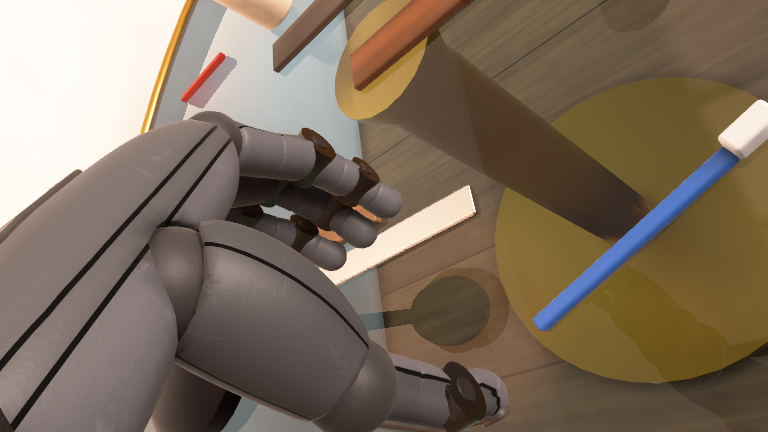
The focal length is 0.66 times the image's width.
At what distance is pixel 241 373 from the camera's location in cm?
8.0

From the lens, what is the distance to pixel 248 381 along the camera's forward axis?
0.266ft

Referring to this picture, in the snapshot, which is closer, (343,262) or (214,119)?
(214,119)

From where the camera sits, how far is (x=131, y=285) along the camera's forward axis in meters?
0.068

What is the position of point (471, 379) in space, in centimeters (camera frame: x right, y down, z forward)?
(2.0, 3.8, 11.9)

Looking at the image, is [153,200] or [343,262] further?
[343,262]

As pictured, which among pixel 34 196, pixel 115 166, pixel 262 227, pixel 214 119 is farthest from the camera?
pixel 34 196

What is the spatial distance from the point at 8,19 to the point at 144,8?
0.307m

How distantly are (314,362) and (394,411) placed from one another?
0.026 m

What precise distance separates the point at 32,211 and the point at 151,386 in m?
0.034

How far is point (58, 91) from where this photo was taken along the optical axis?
95.0 centimetres

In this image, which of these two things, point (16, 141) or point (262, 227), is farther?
point (16, 141)

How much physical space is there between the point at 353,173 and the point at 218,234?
84mm

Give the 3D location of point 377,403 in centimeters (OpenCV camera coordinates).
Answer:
(-0.1, 3.4, 9.1)

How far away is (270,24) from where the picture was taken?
0.583 metres

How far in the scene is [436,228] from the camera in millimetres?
332

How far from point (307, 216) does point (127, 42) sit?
44.95 inches

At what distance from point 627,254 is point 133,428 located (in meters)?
0.230

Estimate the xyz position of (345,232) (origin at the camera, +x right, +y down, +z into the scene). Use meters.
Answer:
(-0.013, 0.006, 0.177)

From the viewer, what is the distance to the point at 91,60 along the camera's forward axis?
1.028m

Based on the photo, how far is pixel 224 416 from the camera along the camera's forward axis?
0.446 meters

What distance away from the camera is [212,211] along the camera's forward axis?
3.67 inches

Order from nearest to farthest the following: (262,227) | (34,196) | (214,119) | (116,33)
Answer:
(214,119) < (262,227) < (34,196) < (116,33)
